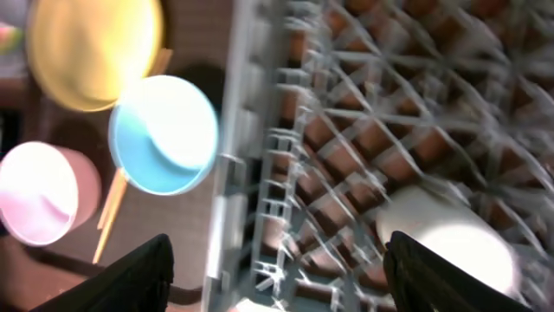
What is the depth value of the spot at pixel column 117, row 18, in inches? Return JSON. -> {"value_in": 13.4}
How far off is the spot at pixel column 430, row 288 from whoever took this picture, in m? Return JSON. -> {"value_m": 0.072}
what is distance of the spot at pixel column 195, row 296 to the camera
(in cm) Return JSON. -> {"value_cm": 32.8}
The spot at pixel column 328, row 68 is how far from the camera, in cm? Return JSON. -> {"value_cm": 27.5}
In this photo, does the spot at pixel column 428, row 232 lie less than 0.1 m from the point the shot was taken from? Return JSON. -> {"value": false}
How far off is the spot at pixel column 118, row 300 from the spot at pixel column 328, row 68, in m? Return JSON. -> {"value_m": 0.257}
